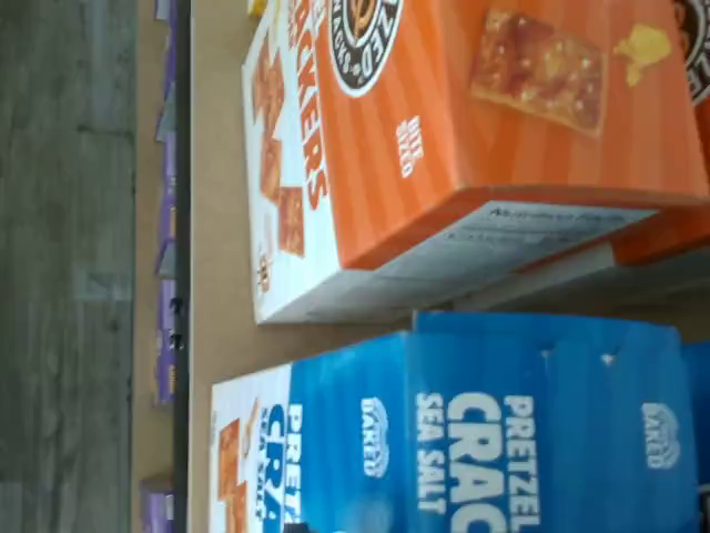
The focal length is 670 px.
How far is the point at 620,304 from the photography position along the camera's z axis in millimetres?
374

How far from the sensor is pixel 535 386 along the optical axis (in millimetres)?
130

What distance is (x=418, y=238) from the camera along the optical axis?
180mm

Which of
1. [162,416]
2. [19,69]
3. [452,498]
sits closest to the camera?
[452,498]

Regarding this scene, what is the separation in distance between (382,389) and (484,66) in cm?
7.5

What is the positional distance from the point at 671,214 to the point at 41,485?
0.955 meters

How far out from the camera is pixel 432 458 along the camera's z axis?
12.2 cm

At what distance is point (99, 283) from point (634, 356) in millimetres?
972

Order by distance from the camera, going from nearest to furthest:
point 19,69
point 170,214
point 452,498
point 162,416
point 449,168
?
1. point 452,498
2. point 449,168
3. point 170,214
4. point 162,416
5. point 19,69

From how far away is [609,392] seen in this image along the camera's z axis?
137 mm

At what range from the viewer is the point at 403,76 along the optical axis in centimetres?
16.5

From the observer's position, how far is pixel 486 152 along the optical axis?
0.144 metres

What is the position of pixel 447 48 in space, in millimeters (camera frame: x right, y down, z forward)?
(18, -51, 149)

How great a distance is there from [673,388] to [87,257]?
3.233ft

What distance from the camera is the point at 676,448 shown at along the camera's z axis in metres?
0.143

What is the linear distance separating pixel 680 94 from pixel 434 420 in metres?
0.107

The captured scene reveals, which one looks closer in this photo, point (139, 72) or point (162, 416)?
point (162, 416)

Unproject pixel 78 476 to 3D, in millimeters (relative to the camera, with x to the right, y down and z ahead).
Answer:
(-398, 275, 937)

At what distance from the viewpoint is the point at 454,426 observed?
0.124m

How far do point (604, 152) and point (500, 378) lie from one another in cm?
6.1

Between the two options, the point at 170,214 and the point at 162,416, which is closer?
the point at 170,214

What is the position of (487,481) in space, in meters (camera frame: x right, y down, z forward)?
(0.023, 0.037, 0.123)

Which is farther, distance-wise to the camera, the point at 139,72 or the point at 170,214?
the point at 139,72
